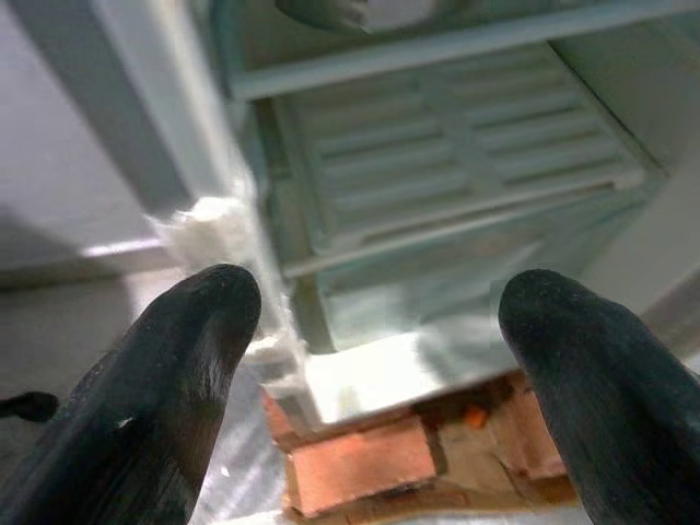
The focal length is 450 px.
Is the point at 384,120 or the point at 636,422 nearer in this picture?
the point at 636,422

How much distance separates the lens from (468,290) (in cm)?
52.8

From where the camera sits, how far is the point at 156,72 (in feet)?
0.367

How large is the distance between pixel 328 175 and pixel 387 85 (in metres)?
0.109

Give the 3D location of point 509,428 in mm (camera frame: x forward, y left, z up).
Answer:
(666, -232, -249)

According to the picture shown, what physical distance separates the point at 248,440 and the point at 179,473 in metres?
0.702

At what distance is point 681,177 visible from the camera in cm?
40.3

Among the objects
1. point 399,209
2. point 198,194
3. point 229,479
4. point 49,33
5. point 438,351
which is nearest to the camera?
point 49,33

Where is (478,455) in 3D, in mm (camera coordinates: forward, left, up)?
(677, -189, -295)

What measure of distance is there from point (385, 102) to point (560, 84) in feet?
0.524

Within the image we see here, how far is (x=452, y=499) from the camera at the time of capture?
24.74 inches

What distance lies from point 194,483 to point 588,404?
6.4cm

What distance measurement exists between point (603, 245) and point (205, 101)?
50.7 centimetres

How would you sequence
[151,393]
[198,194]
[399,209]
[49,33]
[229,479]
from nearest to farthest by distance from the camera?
[151,393] < [49,33] < [198,194] < [399,209] < [229,479]

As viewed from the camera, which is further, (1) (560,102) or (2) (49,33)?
(1) (560,102)

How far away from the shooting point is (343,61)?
0.238 metres

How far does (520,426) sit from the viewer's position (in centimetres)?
63.7

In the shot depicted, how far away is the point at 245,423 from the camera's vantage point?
715mm

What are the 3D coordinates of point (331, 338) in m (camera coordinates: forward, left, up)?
(0.519, 0.027, -0.089)

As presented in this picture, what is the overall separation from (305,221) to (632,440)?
29.8 centimetres

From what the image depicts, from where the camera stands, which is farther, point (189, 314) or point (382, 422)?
point (382, 422)

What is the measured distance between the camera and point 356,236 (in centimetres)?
34.1

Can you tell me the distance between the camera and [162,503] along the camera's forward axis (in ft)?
0.200
